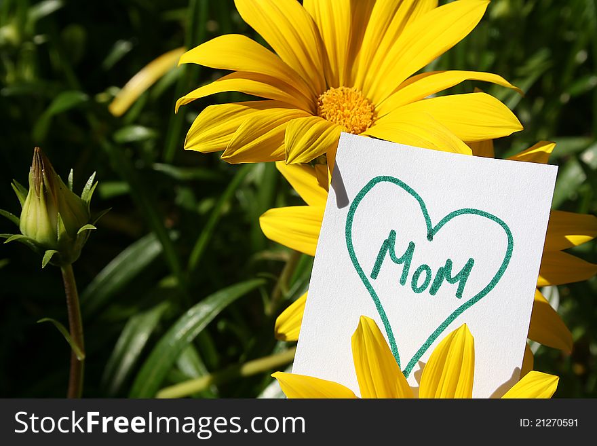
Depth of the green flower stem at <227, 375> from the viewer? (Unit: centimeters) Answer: 29.0cm.
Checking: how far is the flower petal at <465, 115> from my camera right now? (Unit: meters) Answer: 0.224m.
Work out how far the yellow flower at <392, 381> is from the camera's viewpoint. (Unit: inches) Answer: 8.7in.
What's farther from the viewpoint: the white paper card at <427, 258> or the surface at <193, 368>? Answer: The surface at <193, 368>.
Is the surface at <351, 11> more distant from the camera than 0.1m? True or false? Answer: True.
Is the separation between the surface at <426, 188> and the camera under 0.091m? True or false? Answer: False.
